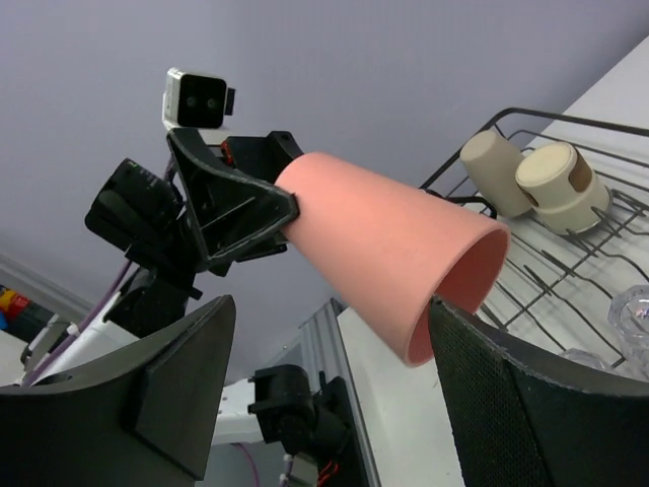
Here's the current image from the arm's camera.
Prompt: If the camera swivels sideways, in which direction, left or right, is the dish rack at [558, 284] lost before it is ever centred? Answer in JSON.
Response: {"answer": "left"}

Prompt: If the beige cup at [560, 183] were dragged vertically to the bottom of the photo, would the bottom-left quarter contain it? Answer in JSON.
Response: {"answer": "no"}

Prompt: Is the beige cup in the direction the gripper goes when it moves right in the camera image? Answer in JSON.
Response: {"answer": "yes"}

